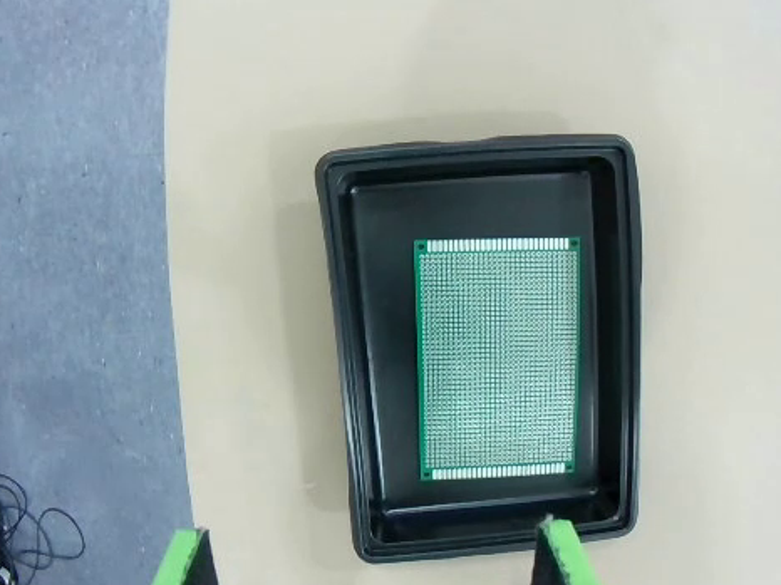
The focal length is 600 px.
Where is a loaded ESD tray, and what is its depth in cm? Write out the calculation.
Position in the image: (374, 362)
Edges: (338, 359), (638, 329)
Size in the image = sqrt((638 - 338)^2 + (359 - 329)^2) = 301 px
Physical size: about 13.4 cm
Distance = focal length * physical size / size in the image = 600 * 13.4 / 301 = 26.7 cm
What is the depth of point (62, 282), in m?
1.161
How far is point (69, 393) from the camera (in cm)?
121.4
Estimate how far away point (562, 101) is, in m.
0.259
